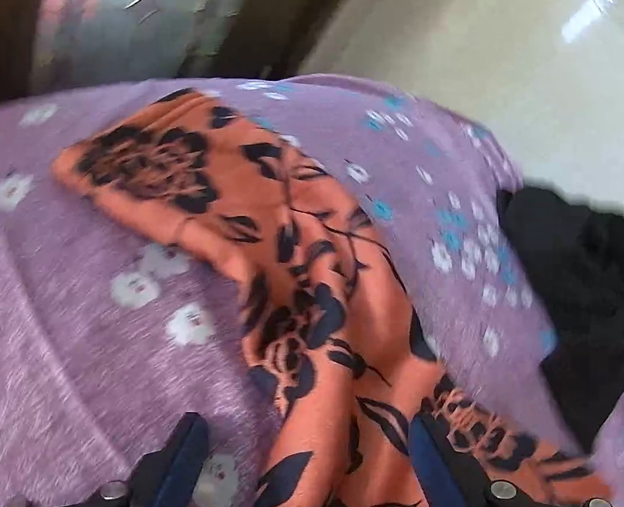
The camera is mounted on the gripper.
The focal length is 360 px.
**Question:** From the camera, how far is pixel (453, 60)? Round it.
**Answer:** 64cm

